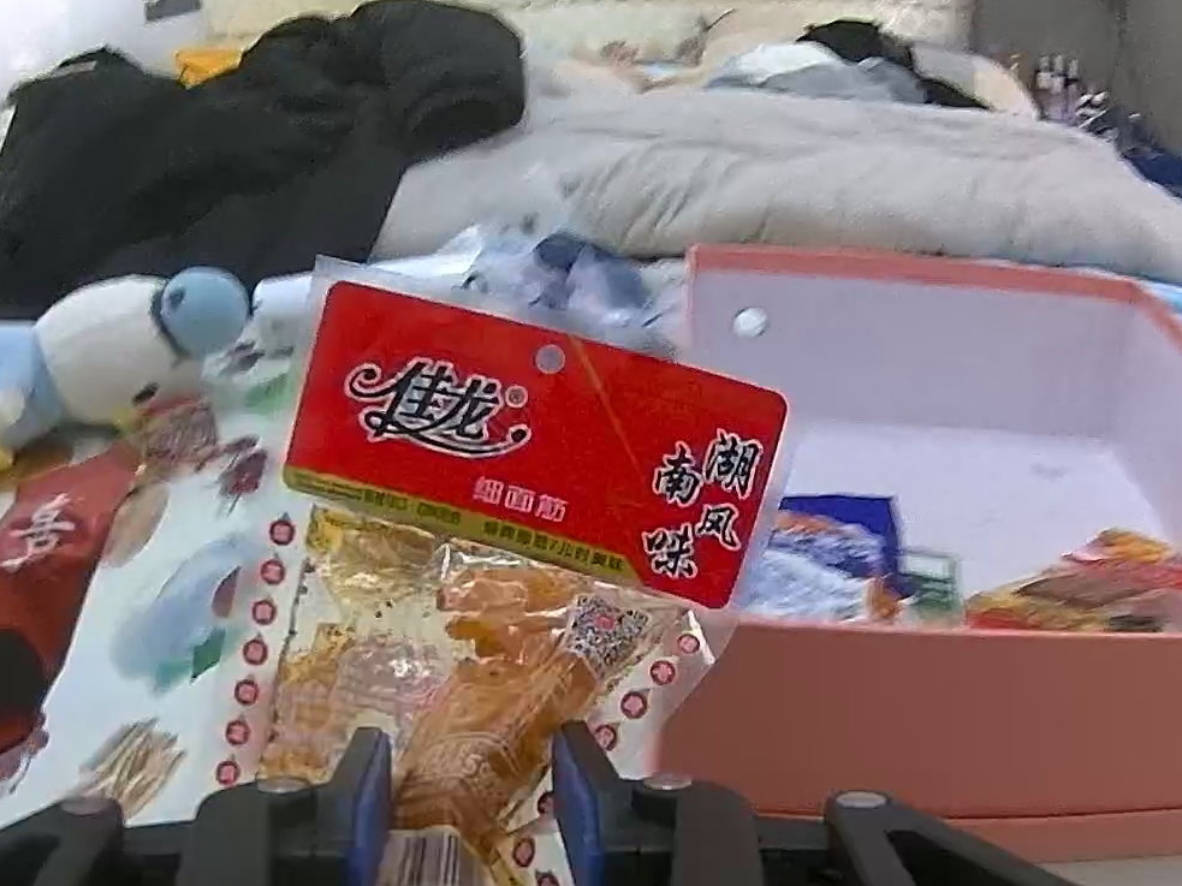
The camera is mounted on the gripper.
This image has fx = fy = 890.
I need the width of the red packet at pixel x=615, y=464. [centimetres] approx. 3.9 centimetres
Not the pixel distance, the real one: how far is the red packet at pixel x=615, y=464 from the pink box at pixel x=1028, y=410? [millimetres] approx. 481 millimetres
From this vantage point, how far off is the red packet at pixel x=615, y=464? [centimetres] approx. 15.3 centimetres
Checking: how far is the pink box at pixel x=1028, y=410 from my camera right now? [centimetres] approx. 48.9 centimetres
